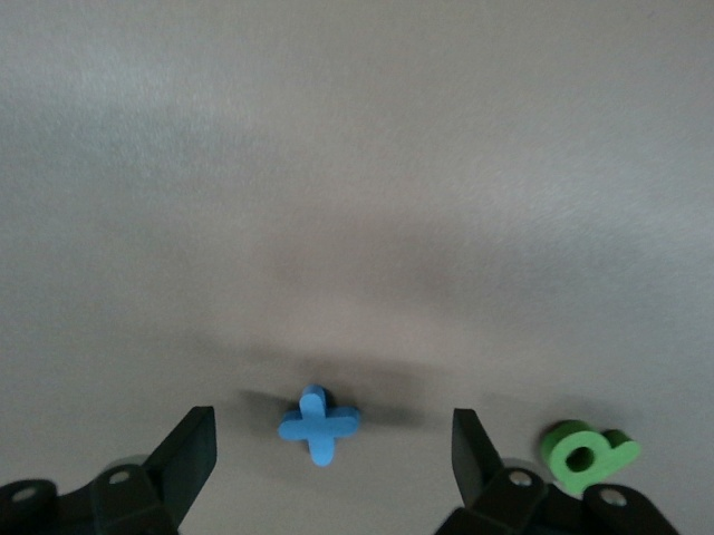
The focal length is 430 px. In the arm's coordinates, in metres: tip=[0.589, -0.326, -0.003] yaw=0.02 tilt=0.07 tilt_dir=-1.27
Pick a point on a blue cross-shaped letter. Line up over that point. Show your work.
Blue cross-shaped letter: at (316, 424)
Going straight down, the gripper lands at: (333, 435)
Gap right in the picture ~ -0.006 m
Gap up in the picture ~ 0.007 m
Picture right, in the arm's axes = (cos(yaw), sin(yaw)) = (cos(0.02), sin(0.02)) = (1.000, 0.020)
Picture up, in the arm's axes = (-sin(yaw), cos(yaw)) = (-0.020, 1.000)
Move = gap right * picture right + gap up * picture up = -0.006 * (1.000, 0.020) + 0.007 * (-0.020, 1.000) = (-0.006, 0.007) m
Goal = tip + move = (0.589, -0.326) + (-0.006, 0.007) = (0.583, -0.319) m
Length of the move = sqrt((-0.006)**2 + 0.007**2) = 0.009 m
Already lined up (within 0.02 m)? 0.009 < 0.02, so yes
